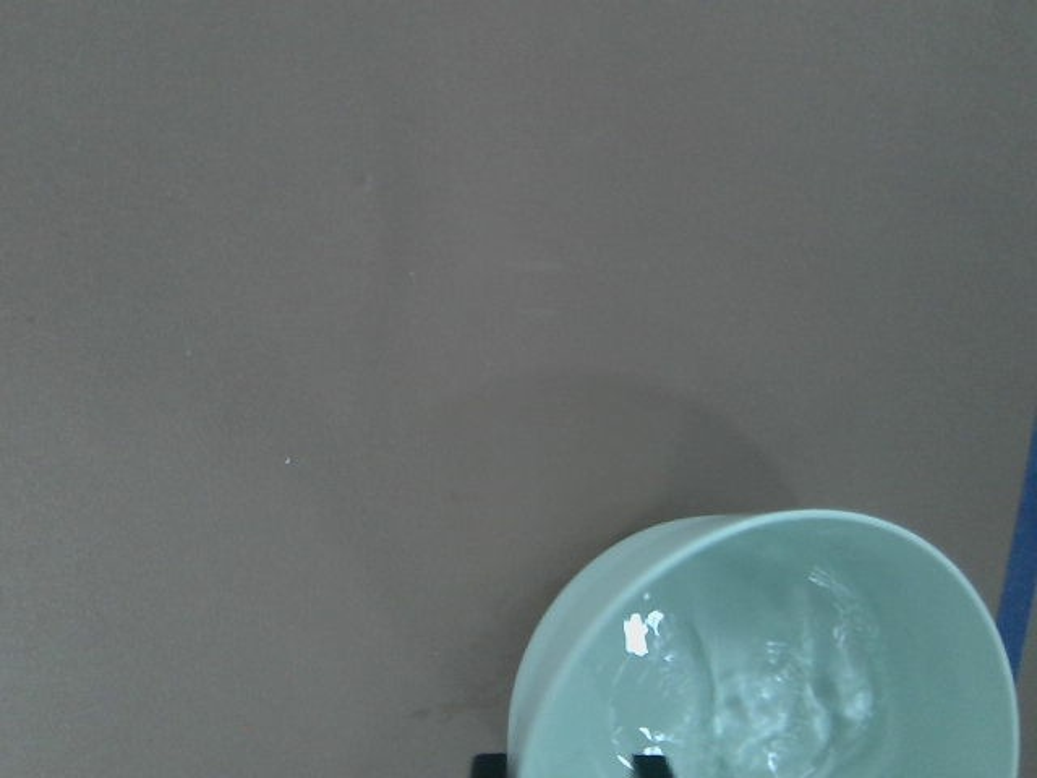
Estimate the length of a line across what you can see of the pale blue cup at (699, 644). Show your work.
Real size ≈ 11.7 cm
Opposite edges: (530, 644), (1000, 644)
Size in the image = 1000 - 530 = 470 px
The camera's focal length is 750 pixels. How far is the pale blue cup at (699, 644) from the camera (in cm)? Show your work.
Depth = focal length · real size / size in the image = 750 · 11.7 / 470 = 18.7 cm
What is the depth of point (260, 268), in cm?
18.9
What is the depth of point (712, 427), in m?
0.203
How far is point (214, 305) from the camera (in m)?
0.189
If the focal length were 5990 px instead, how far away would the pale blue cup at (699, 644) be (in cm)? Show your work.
Depth = focal length · real size / size in the image = 5990 · 11.7 / 470 = 149.1 cm
